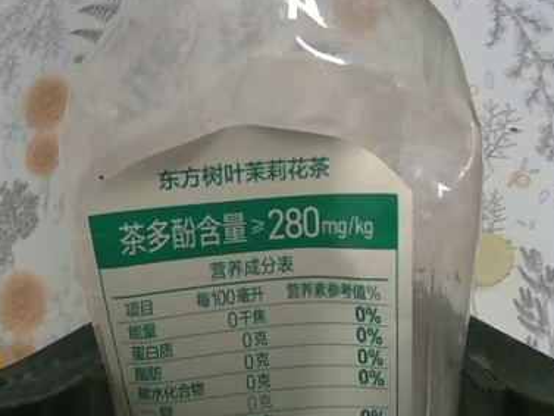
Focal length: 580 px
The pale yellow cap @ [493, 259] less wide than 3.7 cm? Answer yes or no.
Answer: yes
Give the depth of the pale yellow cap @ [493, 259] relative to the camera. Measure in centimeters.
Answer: about 33 cm
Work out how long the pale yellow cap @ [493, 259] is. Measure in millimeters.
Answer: about 30 mm
